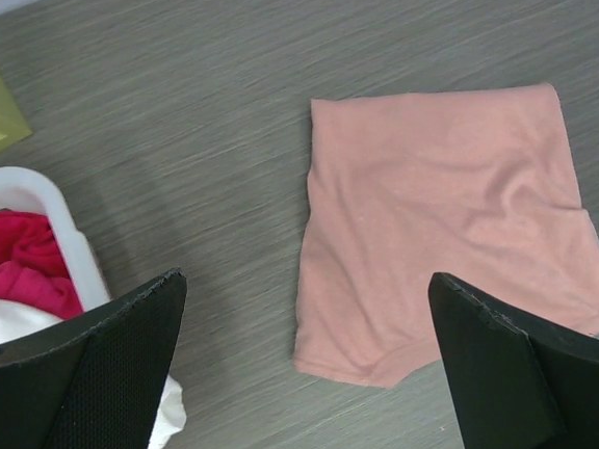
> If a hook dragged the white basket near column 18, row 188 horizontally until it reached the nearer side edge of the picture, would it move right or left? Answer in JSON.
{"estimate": "left"}
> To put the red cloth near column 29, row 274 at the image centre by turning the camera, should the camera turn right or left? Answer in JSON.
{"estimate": "left"}
